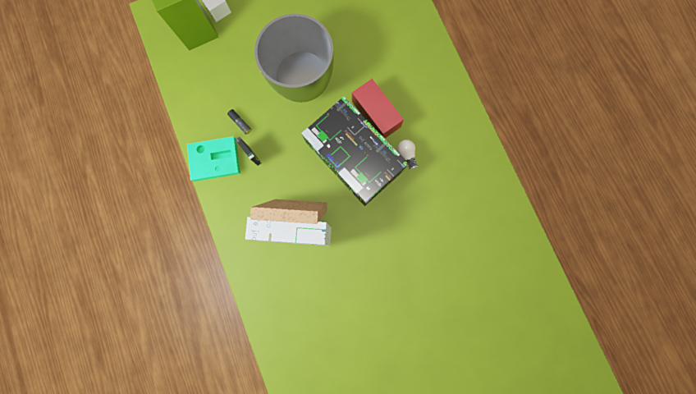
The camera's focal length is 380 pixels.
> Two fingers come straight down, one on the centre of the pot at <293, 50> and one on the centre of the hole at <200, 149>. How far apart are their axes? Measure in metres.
0.220
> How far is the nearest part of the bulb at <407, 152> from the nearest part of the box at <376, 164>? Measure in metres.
0.004
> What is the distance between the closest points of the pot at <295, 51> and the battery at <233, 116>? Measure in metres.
0.077
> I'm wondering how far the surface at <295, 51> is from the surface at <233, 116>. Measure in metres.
0.164
